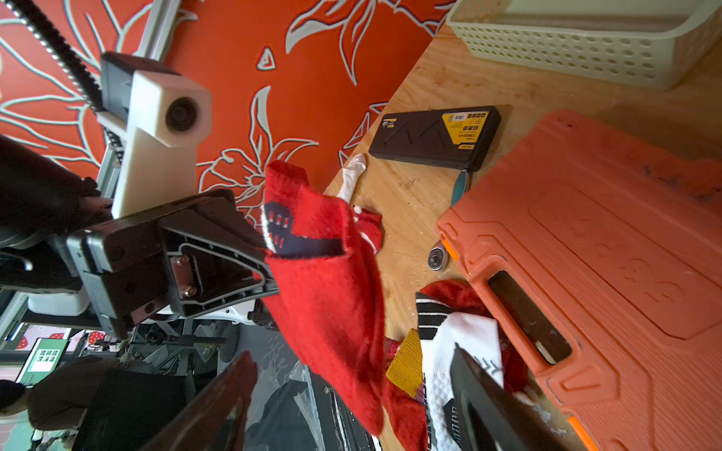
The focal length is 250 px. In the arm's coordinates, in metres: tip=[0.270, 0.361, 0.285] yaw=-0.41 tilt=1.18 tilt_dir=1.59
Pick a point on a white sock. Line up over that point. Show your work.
White sock: pixel (447, 327)
Spot straight below the gripper: (524, 376)
Offset right in the image ~ -0.064 m
Offset up in the image ~ 0.045 m
Image right, in the arm's axes = (cos(yaw), sin(yaw)) = (cos(-0.41), sin(-0.41)) = (0.917, -0.399)
Image up, in the arm's axes = (-sin(yaw), cos(yaw)) = (0.399, 0.917)
Move = offset right * image right + offset up * image up = -0.064 * (0.917, -0.399) + 0.045 * (0.399, 0.917) = (-0.041, 0.067) m
New position = tip + move = (0.270, 0.361) + (-0.041, 0.067) = (0.229, 0.428) m
Distance to move = sqrt((-0.041)**2 + 0.067**2) = 0.079 m
Lined up before moving (within 0.02 m)? 0.079 >= 0.02, so no
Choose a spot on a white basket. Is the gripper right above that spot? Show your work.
White basket: pixel (622, 41)
Spot straight below the gripper: (524, 376)
Offset right in the image ~ 0.165 m
Offset up in the image ~ 0.248 m
Image right, in the arm's axes = (cos(yaw), sin(yaw)) = (cos(-0.41), sin(-0.41)) = (0.917, -0.399)
Image up, in the arm's axes = (-sin(yaw), cos(yaw)) = (0.399, 0.917)
Move = offset right * image right + offset up * image up = 0.165 * (0.917, -0.399) + 0.248 * (0.399, 0.917) = (0.250, 0.162) m
New position = tip + move = (0.270, 0.361) + (0.250, 0.162) = (0.520, 0.523) m
Distance to move = sqrt(0.250**2 + 0.162**2) = 0.298 m
Lined up (within 0.02 m)? 0.298 >= 0.02, so no
